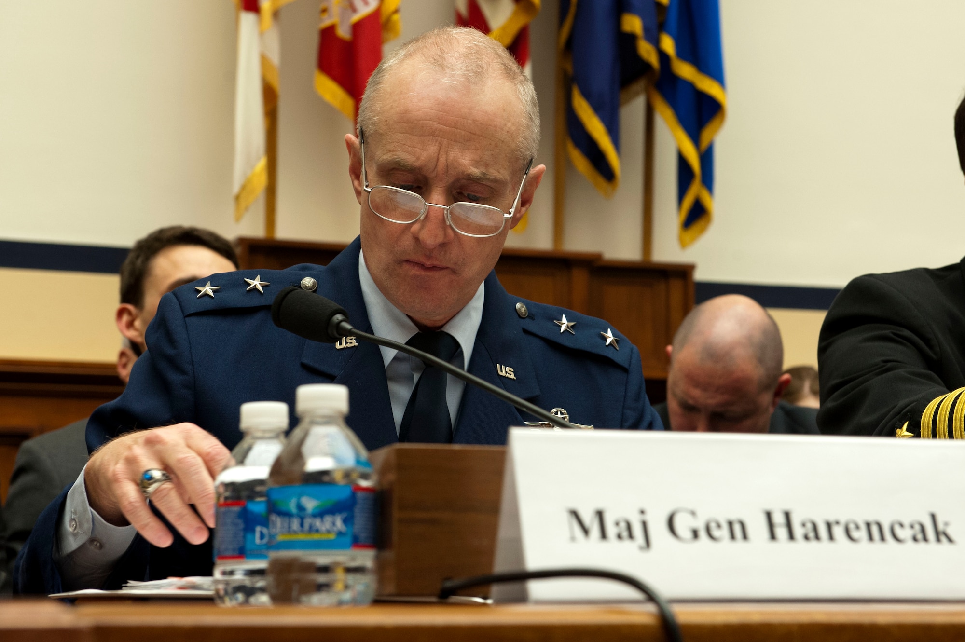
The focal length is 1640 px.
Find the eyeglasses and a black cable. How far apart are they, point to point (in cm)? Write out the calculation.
Eyeglasses: at (455, 212), depth ~ 151.6 cm
Black cable: at (570, 573), depth ~ 93.2 cm
Gap in the image plane ~ 25.5 cm
Depth gap = 151.6 - 93.2 = 58.4 cm
Total distance = sqrt(gap in the image plane**2 + depth gap**2) = sqrt(25.5**2 + 58.4**2) = 63.7 cm
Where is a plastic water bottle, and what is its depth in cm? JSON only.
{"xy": [321, 507], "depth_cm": 95.6}
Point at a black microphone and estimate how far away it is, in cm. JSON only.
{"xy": [337, 326], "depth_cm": 120.6}
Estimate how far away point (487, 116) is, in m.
1.53
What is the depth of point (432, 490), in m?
0.99
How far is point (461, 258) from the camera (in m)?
1.55
